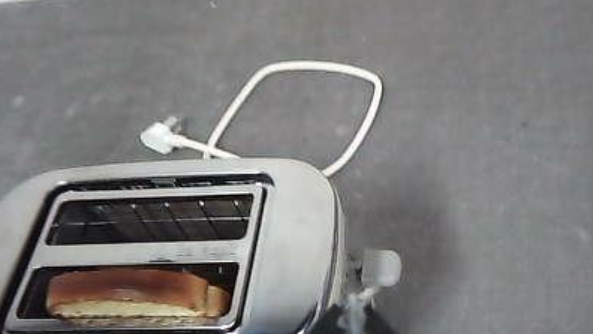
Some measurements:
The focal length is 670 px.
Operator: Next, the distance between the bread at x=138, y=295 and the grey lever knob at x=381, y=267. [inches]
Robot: Just about 6.1 in.
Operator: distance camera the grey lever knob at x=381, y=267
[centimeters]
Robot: That's 44.4 cm.
